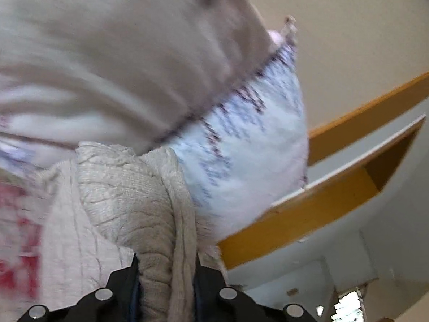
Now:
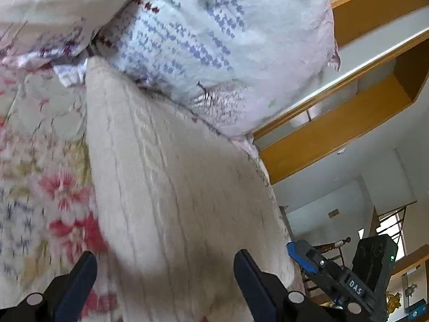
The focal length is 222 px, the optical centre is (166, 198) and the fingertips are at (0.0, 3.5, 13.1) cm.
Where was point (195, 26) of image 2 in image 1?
[190, 179]
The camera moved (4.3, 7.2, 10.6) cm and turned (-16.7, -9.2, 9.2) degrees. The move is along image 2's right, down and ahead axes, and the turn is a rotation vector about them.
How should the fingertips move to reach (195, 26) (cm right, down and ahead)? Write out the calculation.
In image 1: (190, 179)
Lens distortion: too large to triangulate
Depth ≈ 21.2 cm
Right of the camera ≈ 3.6 cm
Down from the camera ≈ -21.1 cm
Offset = (right, down, depth) − fingertips = (3.6, -21.1, 21.2) − (0.0, 3.5, 13.1) = (3.6, -24.6, 8.1) cm
Between the fingers? no
